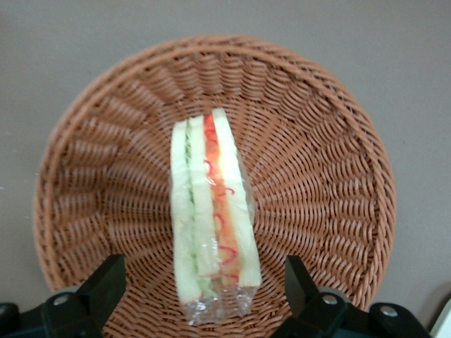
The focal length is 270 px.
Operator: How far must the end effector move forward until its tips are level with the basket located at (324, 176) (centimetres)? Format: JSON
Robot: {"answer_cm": 10.7}
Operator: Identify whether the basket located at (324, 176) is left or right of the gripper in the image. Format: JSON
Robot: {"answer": "right"}
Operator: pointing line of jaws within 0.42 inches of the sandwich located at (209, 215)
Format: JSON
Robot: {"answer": false}
